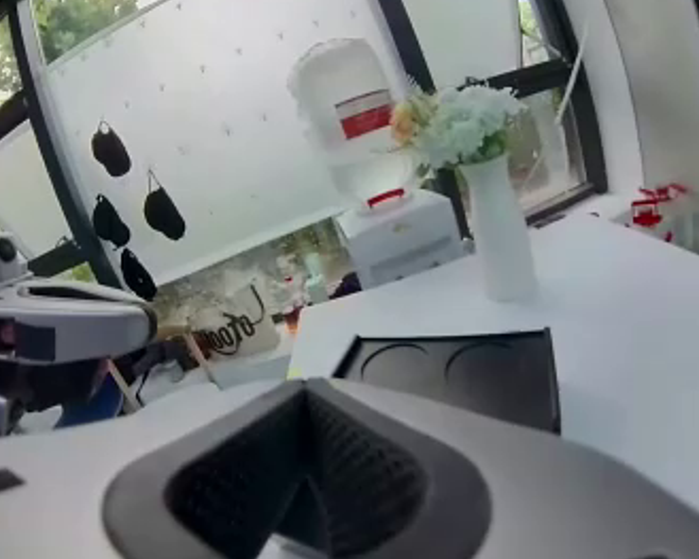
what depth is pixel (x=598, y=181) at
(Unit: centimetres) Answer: Approx. 155.4 cm
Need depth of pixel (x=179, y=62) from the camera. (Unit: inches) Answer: Approx. 42.7 in
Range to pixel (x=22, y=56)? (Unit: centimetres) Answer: Approx. 82.2 cm
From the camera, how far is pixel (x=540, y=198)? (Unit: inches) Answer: Approx. 69.1 in
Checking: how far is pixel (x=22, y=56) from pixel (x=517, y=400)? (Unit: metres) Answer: Approx. 2.134 m
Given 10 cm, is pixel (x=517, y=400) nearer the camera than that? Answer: No
